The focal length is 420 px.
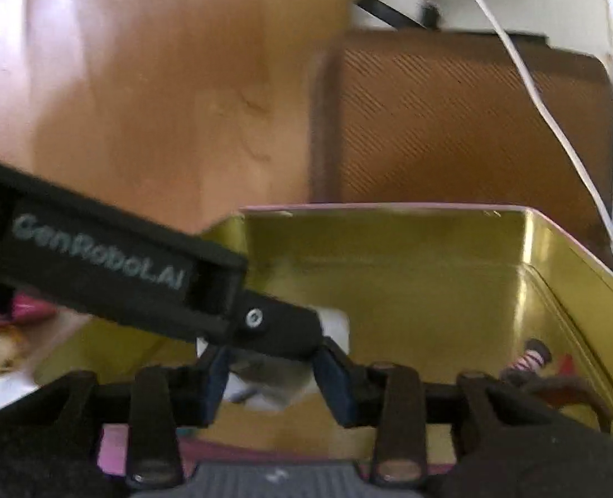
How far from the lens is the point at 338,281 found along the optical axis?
39.3 cm

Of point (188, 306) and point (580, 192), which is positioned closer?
point (188, 306)

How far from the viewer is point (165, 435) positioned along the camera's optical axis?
0.06 m

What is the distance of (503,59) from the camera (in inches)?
14.47

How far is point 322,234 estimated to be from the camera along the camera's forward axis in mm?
414

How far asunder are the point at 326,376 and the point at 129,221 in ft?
0.24

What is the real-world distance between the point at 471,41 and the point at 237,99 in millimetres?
259

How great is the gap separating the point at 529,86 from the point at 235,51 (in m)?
0.29

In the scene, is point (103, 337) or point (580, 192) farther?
point (580, 192)

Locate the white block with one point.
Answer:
[336,324]

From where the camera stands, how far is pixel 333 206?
40.5cm

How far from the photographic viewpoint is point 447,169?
412 millimetres

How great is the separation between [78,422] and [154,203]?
444 millimetres

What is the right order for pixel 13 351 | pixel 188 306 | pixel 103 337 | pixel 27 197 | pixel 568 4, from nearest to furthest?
pixel 27 197
pixel 188 306
pixel 103 337
pixel 13 351
pixel 568 4

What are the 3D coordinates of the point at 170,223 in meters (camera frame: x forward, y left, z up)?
(0.482, 0.163, 0.031)

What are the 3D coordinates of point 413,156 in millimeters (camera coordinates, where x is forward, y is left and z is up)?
(411, -110, 95)

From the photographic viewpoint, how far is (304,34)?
15.38 inches

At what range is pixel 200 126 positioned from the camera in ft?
1.44
